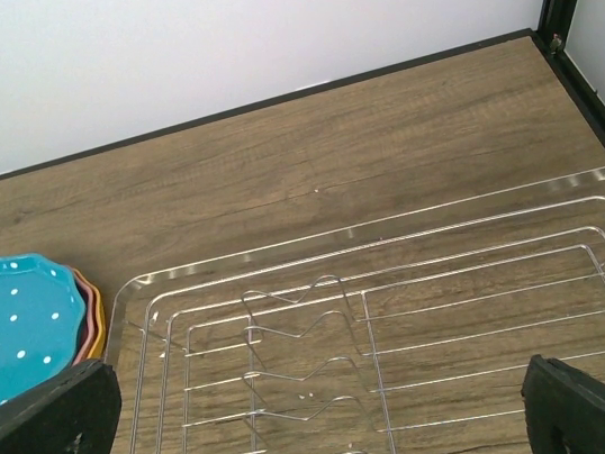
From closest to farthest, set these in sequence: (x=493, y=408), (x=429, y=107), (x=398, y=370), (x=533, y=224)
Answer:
(x=493, y=408) < (x=398, y=370) < (x=533, y=224) < (x=429, y=107)

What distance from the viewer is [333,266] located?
1.458 feet

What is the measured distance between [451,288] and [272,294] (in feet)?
0.568

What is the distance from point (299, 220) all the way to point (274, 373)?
167 millimetres

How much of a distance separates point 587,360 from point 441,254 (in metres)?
0.146

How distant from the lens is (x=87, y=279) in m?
0.523

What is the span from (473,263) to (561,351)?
10.2 centimetres

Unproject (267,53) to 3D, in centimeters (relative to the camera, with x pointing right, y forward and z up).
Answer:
(-4.7, 58.5, 23.2)

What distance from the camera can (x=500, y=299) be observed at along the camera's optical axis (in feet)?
1.251

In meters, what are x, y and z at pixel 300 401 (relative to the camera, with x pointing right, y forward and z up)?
(-0.001, 0.380, -0.152)

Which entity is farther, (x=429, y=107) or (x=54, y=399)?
(x=429, y=107)

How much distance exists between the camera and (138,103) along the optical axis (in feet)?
2.069

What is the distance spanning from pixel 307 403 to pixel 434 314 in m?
0.137

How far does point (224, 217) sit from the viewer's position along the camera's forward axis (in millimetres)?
519

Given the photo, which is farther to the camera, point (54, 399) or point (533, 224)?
point (533, 224)

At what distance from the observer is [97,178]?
62.3cm

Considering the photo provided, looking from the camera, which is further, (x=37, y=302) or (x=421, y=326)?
(x=37, y=302)

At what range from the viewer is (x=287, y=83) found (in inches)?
24.63

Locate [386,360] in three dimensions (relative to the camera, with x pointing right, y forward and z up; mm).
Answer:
(73, 380, -116)

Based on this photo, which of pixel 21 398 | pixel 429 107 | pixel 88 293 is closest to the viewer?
pixel 21 398

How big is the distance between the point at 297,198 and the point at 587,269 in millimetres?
295

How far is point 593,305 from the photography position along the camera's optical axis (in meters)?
0.357

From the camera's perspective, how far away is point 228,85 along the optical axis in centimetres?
62.0
